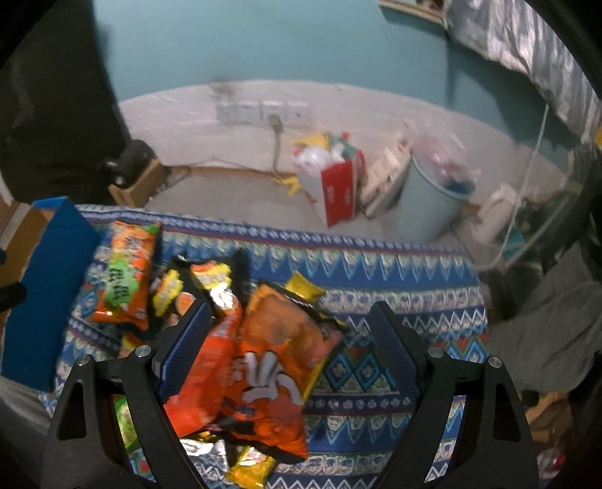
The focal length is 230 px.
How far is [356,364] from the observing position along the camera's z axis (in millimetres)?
236

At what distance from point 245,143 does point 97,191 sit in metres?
0.693

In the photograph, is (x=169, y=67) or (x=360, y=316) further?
(x=169, y=67)

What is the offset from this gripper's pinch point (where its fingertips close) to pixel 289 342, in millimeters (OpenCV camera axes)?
(-2, 39, 36)

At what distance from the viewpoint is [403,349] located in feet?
0.237

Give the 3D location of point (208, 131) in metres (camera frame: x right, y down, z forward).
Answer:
(-0.322, -0.438, 0.792)

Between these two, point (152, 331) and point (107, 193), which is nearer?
point (152, 331)

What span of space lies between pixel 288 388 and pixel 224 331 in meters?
0.078

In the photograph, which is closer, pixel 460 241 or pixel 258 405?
pixel 258 405

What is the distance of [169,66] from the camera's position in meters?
0.559

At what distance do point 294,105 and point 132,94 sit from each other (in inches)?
27.20

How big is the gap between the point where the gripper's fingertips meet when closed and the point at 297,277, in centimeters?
15.0

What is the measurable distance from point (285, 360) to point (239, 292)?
120mm

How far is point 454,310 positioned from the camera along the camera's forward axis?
0.242 m

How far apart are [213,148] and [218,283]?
782 mm

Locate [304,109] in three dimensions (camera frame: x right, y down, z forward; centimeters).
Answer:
(4.4, -44.1, 67.3)

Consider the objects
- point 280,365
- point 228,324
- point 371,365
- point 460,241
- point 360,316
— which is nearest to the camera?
point 280,365

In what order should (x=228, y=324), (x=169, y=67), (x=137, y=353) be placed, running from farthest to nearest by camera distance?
1. (x=169, y=67)
2. (x=228, y=324)
3. (x=137, y=353)

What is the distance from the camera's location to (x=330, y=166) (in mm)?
599

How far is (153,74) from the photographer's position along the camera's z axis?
22.77 inches

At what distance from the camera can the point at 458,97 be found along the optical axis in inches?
19.03

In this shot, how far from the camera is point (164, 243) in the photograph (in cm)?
31.0

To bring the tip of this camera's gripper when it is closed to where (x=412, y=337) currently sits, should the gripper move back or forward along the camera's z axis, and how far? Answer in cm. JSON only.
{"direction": "back", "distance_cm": 5.3}

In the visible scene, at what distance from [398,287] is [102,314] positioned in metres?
0.386

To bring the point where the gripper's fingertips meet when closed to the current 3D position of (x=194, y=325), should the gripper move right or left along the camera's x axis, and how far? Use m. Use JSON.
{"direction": "left", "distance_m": 0.044}

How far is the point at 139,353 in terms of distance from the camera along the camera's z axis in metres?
0.066

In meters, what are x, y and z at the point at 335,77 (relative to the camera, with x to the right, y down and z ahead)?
(0.132, -0.501, 0.560)
